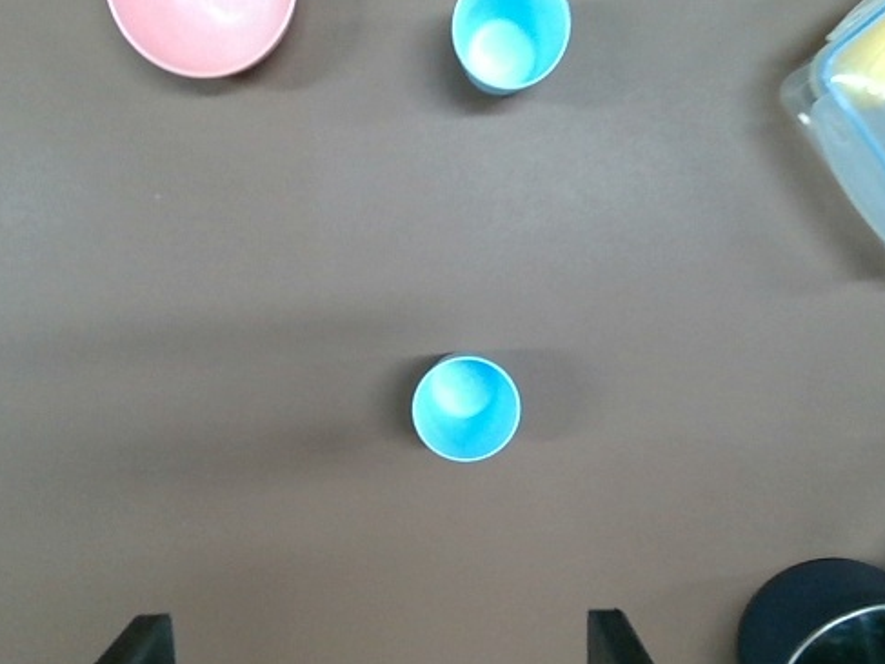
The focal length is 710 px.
A grasp on the blue cup at column 467, row 406 requires a jaw opening of about 8.3 centimetres.
